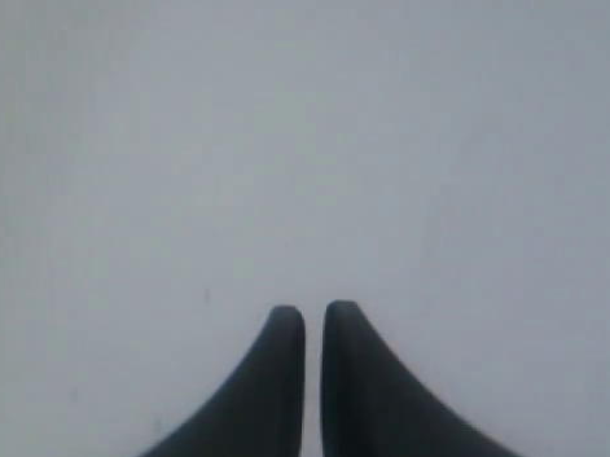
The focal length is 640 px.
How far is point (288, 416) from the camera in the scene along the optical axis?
80 millimetres

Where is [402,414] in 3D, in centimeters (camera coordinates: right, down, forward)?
(1.2, 2.2, 7.7)

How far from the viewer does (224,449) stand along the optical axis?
0.07 meters

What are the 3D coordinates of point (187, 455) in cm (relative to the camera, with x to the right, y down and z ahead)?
(-1.2, 2.4, 6.8)

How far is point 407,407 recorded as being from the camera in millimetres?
79

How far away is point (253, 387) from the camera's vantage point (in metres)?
0.08

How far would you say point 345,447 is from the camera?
0.249ft

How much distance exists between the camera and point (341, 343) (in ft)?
0.33

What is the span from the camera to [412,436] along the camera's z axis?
0.07 m

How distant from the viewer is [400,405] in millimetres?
80

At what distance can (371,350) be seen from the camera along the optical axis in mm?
97
